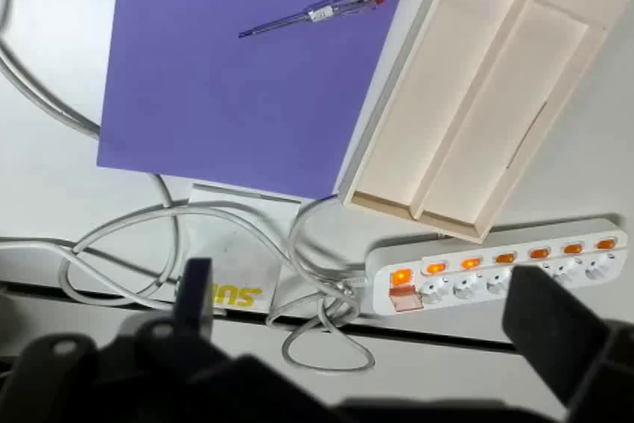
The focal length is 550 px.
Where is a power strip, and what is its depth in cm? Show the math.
Pixel: (440, 274)
Opposite edges: (371, 283), (626, 246)
Span in the image = √((626 - 371)² + (283 - 246)²) = 258 px
Real span ≈ 32.2 cm
Depth = focal length × real span / span in the image = 550 × 32.2 / 258 = 68.6 cm
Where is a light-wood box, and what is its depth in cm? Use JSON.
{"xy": [520, 13], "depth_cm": 52.6}
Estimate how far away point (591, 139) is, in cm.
62.5
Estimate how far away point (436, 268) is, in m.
0.652
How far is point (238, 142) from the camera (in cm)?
57.6
